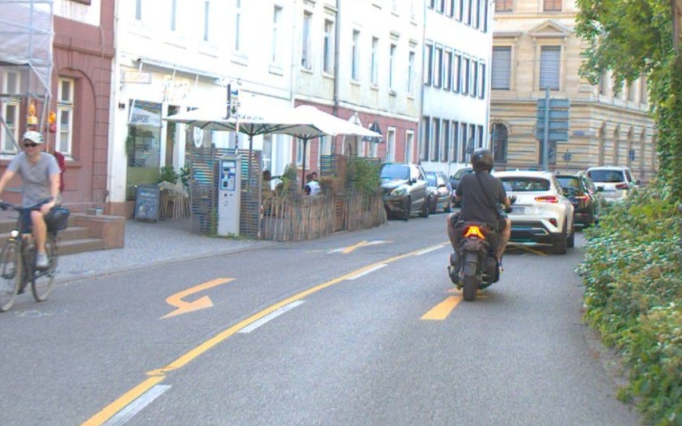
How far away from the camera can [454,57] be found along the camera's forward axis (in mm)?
66022

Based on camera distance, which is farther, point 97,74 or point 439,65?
point 439,65

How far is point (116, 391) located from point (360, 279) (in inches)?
353

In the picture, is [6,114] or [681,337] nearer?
[681,337]

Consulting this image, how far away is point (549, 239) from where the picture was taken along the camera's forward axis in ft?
78.2

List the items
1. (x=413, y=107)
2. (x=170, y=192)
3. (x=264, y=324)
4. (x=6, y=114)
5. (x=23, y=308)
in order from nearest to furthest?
1. (x=264, y=324)
2. (x=23, y=308)
3. (x=6, y=114)
4. (x=170, y=192)
5. (x=413, y=107)

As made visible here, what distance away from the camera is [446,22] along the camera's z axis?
2537 inches

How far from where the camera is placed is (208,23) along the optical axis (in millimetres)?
35676

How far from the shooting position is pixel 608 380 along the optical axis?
31.3 ft

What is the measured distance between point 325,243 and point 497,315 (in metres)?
13.5

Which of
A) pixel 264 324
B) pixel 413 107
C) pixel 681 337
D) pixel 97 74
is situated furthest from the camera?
pixel 413 107

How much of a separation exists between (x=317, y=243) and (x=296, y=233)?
140 cm

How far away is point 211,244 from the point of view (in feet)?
81.5

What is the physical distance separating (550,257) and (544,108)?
163 feet

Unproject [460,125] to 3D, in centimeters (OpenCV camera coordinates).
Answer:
(626, -439, 6782)

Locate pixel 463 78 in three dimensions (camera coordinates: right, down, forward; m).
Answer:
(6.39, -6.73, 67.74)

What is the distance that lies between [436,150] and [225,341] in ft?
175

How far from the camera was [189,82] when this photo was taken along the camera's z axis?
33718 mm

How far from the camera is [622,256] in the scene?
11.9 m

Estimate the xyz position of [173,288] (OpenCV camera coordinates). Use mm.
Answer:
(-2094, 906, 16076)

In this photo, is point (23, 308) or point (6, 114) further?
point (6, 114)

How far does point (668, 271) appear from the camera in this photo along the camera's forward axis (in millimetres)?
12314

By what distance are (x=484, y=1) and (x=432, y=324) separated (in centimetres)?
6111
